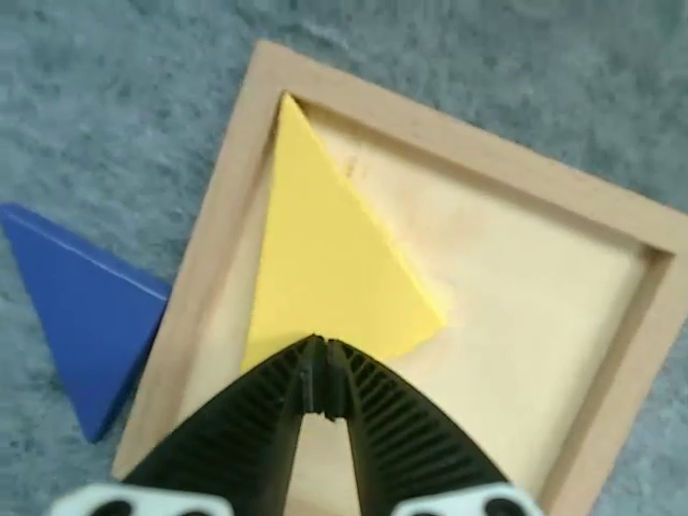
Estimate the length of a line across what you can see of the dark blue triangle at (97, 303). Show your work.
Real span ~ 3.1 cm
Opposite edges: (42, 324), (159, 280)
Span in the image = sqrt((159 - 42)**2 + (324 - 280)**2) = 125 px
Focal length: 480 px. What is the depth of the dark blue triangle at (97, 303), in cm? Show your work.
Depth = focal length * real span / span in the image = 480 * 3.1 / 125 = 11.9 cm
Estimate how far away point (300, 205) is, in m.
0.12
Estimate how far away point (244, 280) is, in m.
0.12
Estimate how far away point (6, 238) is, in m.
0.12
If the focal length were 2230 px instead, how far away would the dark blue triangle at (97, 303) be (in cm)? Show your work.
Depth = focal length * real span / span in the image = 2230 * 3.1 / 125 = 55.3 cm
